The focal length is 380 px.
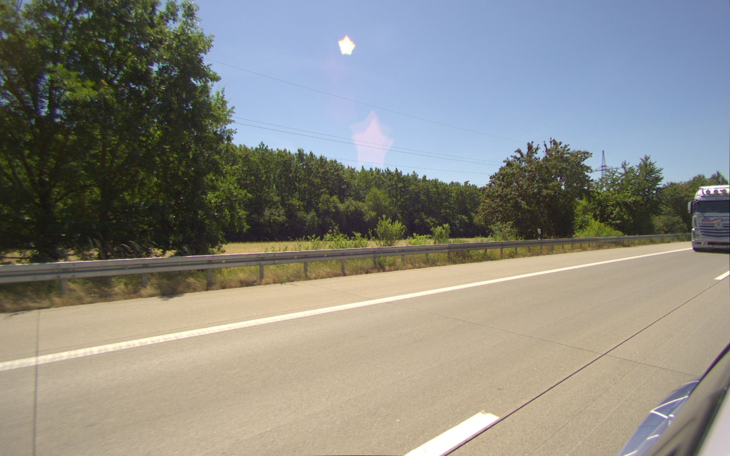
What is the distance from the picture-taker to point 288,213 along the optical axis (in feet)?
247

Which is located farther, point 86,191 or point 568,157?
point 568,157

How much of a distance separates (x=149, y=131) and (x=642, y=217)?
47.9 m

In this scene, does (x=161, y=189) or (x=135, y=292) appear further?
(x=161, y=189)

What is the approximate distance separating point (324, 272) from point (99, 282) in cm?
515

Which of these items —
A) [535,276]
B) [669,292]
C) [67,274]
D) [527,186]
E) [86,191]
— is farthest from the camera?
[527,186]

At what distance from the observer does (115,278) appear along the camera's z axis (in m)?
8.03

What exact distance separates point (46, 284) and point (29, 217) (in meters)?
4.93

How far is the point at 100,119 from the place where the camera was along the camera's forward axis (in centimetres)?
1060

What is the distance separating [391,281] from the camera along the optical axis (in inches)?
372

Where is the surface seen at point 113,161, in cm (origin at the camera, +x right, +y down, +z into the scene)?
(-810, -197, 1240)

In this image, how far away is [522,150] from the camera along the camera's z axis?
30.4 metres

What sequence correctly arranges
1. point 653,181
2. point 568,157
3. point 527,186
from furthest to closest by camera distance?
point 653,181
point 568,157
point 527,186

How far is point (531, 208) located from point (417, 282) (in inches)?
905

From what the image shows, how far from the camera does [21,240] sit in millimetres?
11119

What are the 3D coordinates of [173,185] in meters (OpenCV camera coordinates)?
(-7.25, -1.42, 14.65)

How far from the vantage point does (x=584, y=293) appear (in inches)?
317

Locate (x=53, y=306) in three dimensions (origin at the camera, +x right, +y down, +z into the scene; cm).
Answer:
(-532, 138, 655)

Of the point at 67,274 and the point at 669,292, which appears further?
the point at 669,292

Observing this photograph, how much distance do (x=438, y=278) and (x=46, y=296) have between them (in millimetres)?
8400

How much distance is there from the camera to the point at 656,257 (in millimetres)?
16559

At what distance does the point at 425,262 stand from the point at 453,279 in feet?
10.5

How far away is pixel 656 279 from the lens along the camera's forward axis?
999 cm
